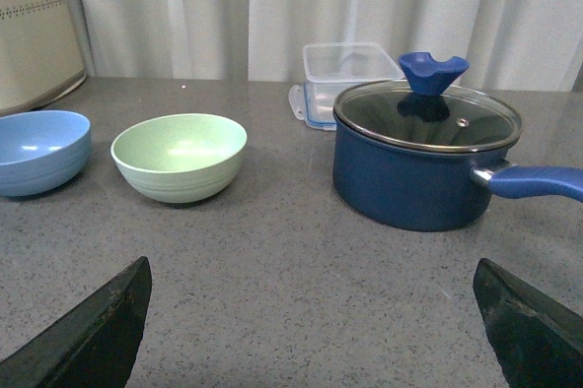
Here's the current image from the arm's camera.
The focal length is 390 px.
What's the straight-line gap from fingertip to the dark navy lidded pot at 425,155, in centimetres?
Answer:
Looks like 23.7 cm.
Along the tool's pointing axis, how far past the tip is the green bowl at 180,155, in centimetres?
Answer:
Estimated 32.3 cm.
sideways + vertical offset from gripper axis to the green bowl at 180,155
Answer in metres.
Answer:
It's 0.114 m left and 0.129 m down.
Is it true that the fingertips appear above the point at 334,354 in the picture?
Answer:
Yes.
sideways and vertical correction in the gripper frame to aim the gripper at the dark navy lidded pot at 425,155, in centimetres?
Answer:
Move 11.1 cm right and 6.6 cm down.
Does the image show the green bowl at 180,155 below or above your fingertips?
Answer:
The green bowl at 180,155 appears above the fingertips in the image.
